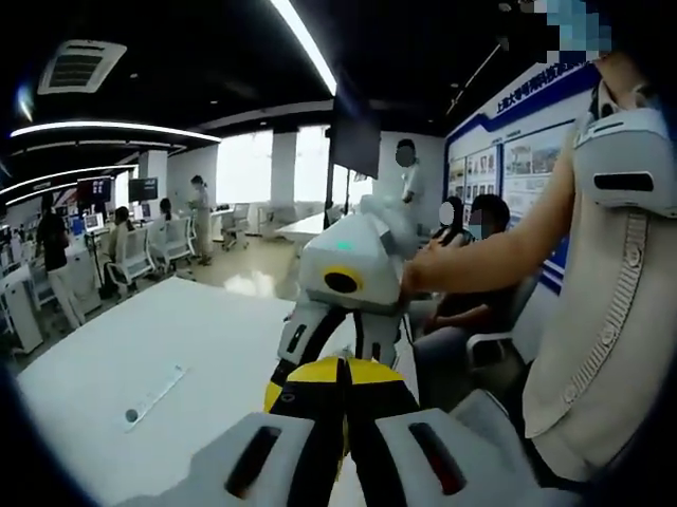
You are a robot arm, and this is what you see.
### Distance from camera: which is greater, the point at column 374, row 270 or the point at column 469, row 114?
The point at column 469, row 114

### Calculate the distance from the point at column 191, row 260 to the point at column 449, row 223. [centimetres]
401 cm

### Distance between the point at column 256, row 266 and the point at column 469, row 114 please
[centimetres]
420 cm

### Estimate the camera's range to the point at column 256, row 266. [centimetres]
344 cm

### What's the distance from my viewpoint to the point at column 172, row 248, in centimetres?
246 cm

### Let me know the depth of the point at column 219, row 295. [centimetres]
86 cm

